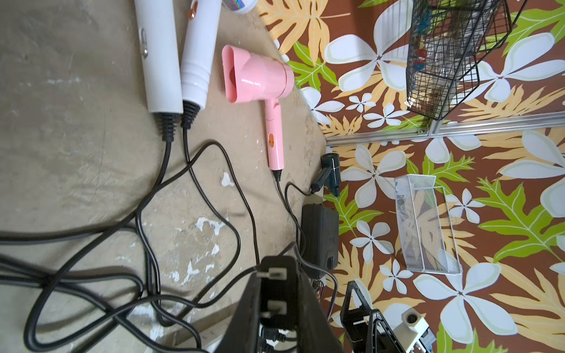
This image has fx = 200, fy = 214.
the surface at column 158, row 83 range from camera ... 20cm.
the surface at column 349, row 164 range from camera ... 87cm.
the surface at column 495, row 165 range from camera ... 64cm.
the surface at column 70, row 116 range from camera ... 16cm.
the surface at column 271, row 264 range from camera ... 9cm.
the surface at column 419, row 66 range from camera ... 34cm.
